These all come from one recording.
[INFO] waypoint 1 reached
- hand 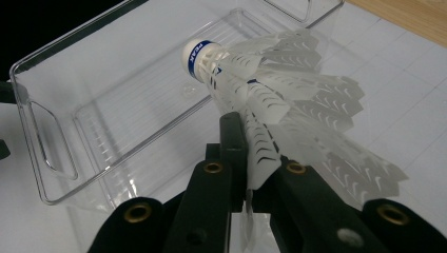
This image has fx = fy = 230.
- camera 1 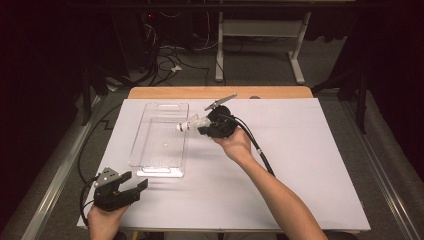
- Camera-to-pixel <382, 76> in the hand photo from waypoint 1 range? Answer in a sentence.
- Its depth is about 8.9 in.
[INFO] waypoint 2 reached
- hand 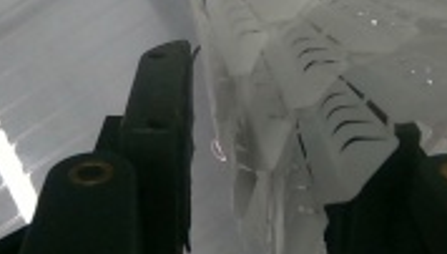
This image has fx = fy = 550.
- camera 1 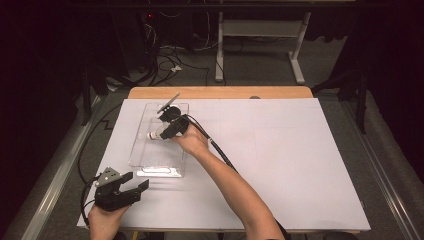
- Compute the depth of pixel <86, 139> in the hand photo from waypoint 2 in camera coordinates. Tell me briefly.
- Close to 6.4 in.
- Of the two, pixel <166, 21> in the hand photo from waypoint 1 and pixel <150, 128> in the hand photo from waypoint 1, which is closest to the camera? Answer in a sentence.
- I'd say pixel <150, 128> in the hand photo from waypoint 1.
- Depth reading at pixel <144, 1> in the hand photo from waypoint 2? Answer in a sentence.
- I'd estimate 6.7 in.
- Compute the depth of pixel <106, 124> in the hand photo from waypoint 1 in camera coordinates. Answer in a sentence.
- That's 10.1 in.
